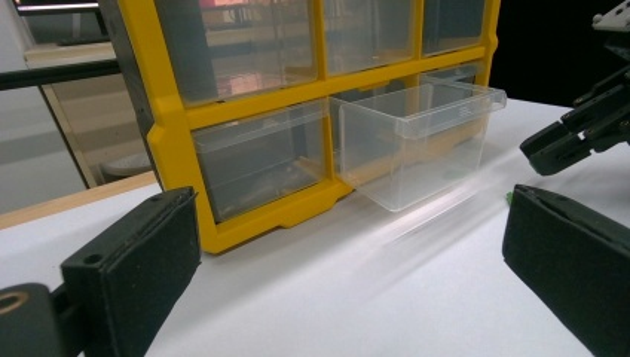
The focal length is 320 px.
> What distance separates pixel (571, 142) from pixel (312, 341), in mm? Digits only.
261
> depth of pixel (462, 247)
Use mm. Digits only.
253
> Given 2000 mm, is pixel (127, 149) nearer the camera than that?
Yes.
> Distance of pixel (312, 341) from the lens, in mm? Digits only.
191
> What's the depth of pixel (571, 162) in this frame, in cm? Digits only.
27.2
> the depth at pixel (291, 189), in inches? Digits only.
11.7
